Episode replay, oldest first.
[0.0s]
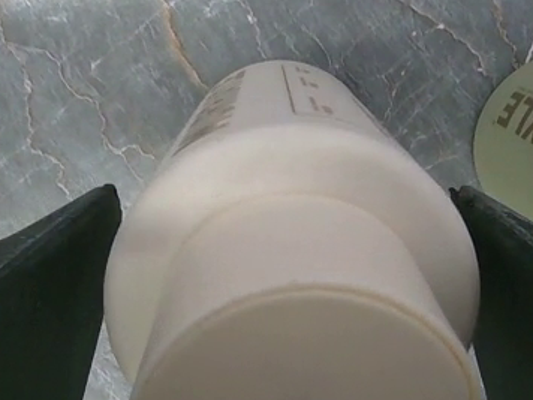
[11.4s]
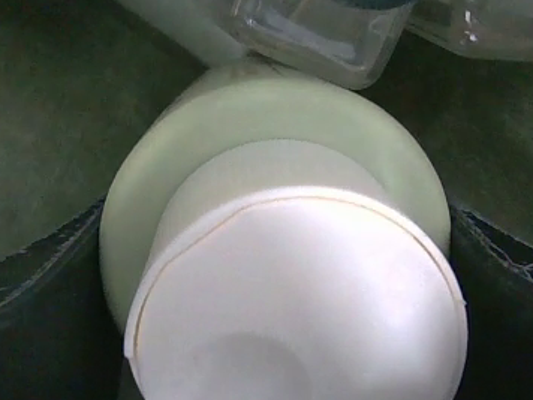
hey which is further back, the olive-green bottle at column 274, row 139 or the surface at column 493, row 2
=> surface at column 493, row 2
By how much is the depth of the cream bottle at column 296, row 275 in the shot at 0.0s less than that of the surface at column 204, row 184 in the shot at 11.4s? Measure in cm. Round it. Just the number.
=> 3
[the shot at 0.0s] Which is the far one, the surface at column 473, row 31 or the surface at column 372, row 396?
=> surface at column 473, row 31
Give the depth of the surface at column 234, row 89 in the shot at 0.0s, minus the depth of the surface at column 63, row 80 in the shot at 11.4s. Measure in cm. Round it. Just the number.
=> -5
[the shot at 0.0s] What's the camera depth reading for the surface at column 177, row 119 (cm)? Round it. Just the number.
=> 22
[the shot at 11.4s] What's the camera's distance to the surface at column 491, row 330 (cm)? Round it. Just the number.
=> 10
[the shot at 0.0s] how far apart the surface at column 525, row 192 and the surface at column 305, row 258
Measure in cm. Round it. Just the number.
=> 13
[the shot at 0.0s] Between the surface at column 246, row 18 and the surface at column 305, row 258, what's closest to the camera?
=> surface at column 305, row 258
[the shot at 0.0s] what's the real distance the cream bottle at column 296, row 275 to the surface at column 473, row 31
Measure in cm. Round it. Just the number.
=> 17
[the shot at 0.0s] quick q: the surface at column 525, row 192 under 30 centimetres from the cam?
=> Yes.
